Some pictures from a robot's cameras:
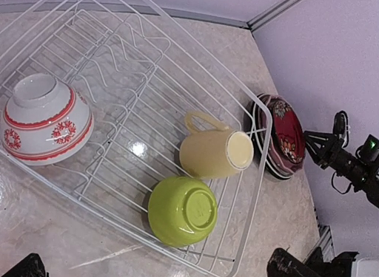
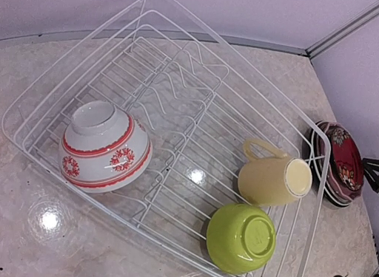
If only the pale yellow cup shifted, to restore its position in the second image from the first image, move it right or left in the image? right
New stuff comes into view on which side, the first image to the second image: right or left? left
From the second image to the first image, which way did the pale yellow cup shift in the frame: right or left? left
